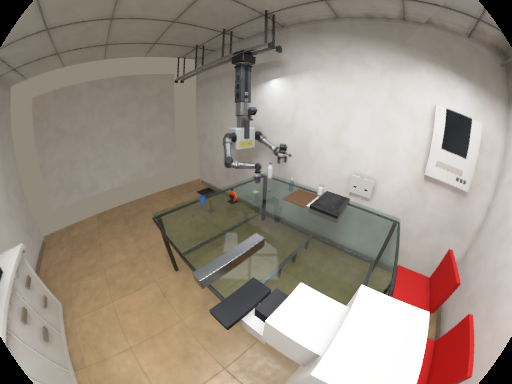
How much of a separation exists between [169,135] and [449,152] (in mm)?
5944

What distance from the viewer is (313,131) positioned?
197.0 cm

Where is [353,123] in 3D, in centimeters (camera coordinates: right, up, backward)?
(105.0, 73.7, -160.9)

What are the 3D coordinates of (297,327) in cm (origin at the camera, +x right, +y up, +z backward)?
(9.7, -31.7, -32.2)

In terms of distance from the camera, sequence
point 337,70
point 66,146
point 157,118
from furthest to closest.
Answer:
point 157,118 > point 66,146 > point 337,70

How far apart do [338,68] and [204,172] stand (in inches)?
133.23

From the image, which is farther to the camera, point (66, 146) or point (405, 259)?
point (66, 146)

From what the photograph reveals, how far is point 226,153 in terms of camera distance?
193.3 cm

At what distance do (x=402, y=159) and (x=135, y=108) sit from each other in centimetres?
557.6

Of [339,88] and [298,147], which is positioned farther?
[298,147]

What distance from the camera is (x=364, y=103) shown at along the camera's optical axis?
1445 millimetres

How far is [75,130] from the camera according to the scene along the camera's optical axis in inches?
99.07

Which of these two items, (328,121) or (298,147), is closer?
(328,121)

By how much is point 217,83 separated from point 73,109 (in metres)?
3.74

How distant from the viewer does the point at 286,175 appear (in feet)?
8.04

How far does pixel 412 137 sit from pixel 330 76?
43.38 inches

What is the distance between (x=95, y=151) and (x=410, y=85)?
6.00 metres

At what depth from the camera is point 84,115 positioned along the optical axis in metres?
2.58

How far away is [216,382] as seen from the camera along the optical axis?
0.74m

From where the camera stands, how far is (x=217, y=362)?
905 millimetres

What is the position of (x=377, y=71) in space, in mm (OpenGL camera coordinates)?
(1239, 1229, -1205)

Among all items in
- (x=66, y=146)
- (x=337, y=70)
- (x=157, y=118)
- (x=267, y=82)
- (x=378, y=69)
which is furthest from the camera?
(x=157, y=118)

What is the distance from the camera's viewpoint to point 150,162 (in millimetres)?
4489
